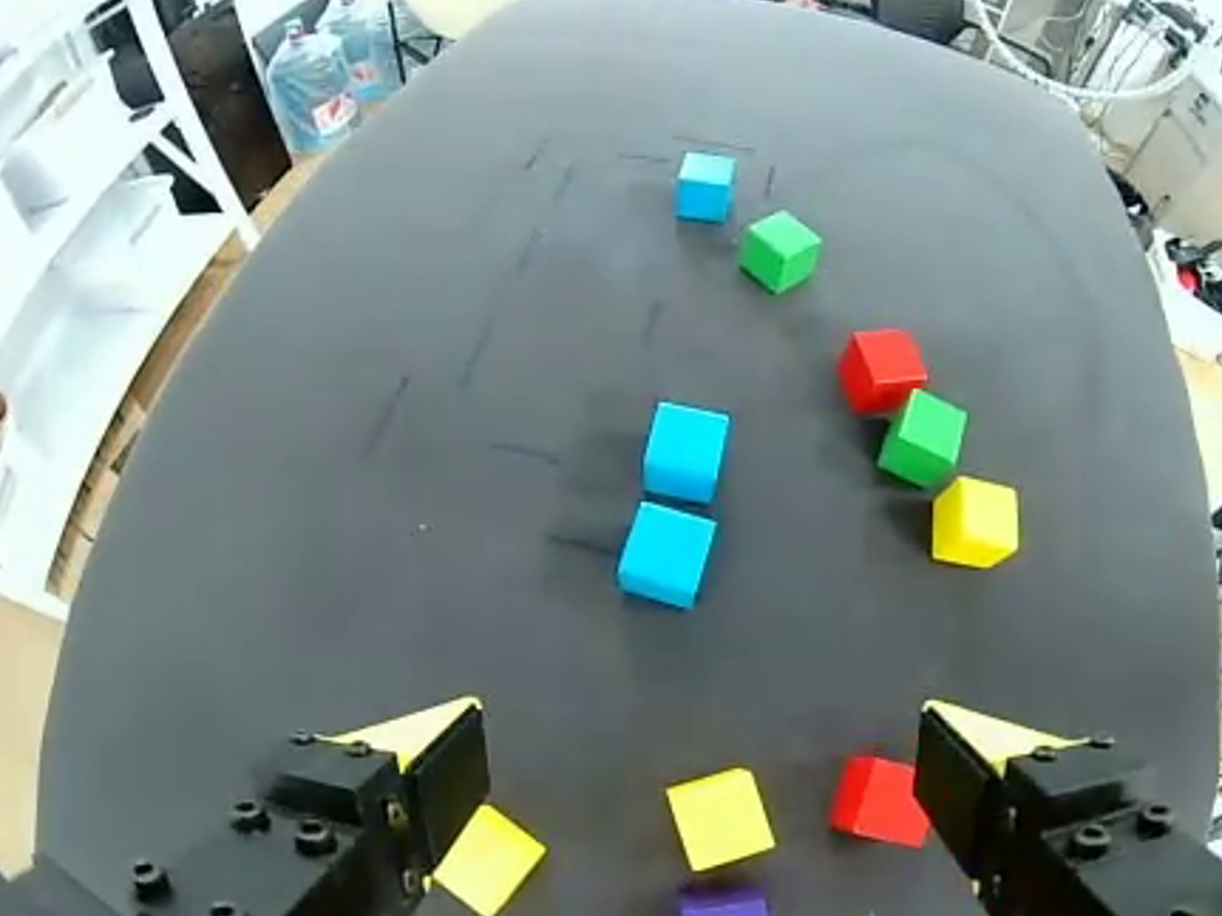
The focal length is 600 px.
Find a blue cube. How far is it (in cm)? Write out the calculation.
Location: (667, 543)
Opposite edges: (652, 600), (678, 510)
Apparent size = sqrt((678 - 652)^2 + (600 - 510)^2) = 94 px
Actual size ≈ 3.6 cm
Depth = focal length * actual size / apparent size = 600 * 3.6 / 94 = 23.0 cm
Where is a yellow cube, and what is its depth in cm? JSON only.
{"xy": [718, 812], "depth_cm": 18.6}
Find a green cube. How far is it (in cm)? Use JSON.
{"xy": [920, 452], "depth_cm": 25.5}
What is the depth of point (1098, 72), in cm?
151.1
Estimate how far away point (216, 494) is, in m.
0.241
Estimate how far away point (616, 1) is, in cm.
49.9
